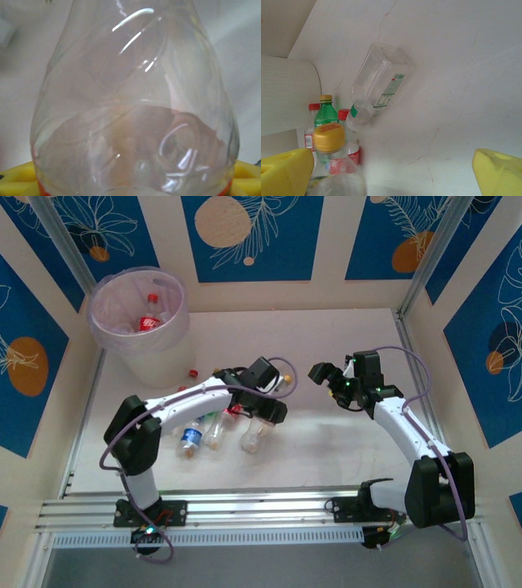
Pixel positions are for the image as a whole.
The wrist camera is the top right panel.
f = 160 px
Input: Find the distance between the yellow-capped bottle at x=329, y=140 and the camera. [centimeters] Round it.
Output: About 15 centimeters.
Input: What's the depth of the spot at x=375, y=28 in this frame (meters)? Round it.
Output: About 0.31 meters.
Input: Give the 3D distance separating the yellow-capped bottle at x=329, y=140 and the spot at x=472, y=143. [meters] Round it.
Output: About 0.16 meters.
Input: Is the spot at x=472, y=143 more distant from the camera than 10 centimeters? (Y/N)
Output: Y.
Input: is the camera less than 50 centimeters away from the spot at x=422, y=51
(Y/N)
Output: Y.
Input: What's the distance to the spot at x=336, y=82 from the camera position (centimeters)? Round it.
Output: About 42 centimeters.
